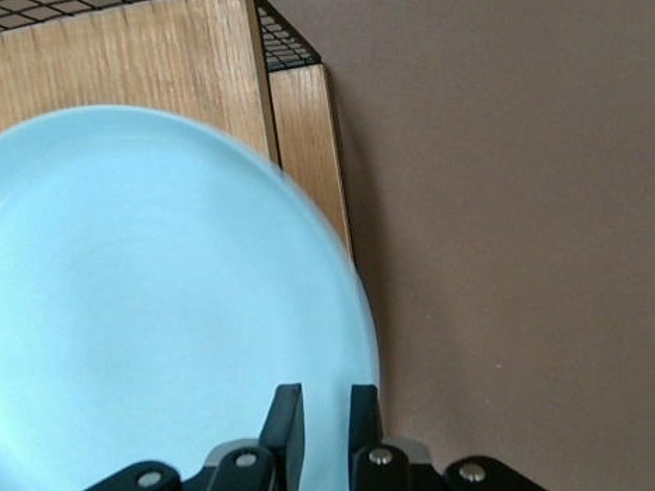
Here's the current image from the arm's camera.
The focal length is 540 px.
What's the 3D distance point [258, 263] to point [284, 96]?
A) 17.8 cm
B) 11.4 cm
A) 17.8 cm
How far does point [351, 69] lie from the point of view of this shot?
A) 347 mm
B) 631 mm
A) 347 mm
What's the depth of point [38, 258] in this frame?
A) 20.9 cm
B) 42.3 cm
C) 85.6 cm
A) 20.9 cm
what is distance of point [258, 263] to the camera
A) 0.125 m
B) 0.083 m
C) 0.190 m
C) 0.190 m
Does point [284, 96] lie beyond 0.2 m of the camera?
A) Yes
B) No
A) Yes
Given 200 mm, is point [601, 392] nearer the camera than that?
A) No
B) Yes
A) No
